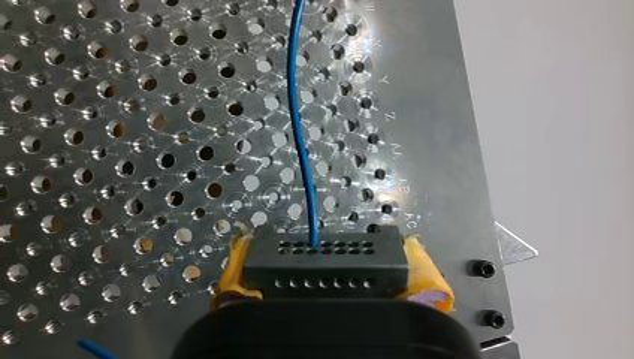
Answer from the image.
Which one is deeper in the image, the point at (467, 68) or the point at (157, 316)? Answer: the point at (467, 68)
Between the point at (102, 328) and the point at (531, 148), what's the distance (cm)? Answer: 26.5 centimeters
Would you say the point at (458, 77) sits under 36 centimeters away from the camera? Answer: yes
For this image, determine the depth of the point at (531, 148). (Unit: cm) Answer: 28.1 centimeters
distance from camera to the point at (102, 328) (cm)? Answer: 22.7 centimeters
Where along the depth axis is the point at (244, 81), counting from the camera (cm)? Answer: 23.6 centimeters
